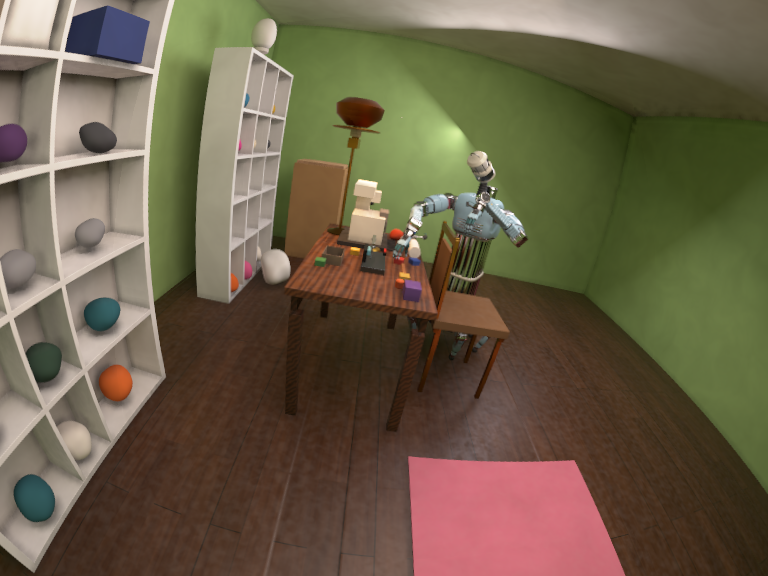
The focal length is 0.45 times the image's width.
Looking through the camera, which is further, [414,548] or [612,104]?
[612,104]

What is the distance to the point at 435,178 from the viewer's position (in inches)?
161.54

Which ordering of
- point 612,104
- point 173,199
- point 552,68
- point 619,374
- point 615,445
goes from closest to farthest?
point 615,445
point 173,199
point 619,374
point 552,68
point 612,104

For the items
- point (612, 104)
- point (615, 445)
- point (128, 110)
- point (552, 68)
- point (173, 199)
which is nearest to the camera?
point (128, 110)

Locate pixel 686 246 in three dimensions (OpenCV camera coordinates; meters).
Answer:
(3.268, -0.448, 2.715)

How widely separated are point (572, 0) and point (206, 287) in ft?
11.640

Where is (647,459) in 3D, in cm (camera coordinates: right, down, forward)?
(174.9, 113.8, 162.7)

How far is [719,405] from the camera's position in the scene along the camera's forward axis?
1.954 m

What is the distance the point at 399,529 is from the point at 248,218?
2.753m

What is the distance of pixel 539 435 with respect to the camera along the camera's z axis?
182.1cm

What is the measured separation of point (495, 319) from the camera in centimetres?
199.6

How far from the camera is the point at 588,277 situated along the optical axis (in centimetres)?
458.3

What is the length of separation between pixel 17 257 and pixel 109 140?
0.557 metres

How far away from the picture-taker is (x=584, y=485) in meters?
1.440

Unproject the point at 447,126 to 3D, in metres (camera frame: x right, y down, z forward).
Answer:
(0.771, -1.961, 3.843)

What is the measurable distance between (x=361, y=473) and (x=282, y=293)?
1.881m

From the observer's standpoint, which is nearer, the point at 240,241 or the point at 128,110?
the point at 128,110

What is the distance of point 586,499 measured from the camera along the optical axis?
4.429 feet

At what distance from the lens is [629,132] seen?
3705 millimetres

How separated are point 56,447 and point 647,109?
5893mm

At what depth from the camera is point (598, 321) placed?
12.287 feet

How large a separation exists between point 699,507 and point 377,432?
2.156m

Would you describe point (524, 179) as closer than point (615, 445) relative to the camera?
No
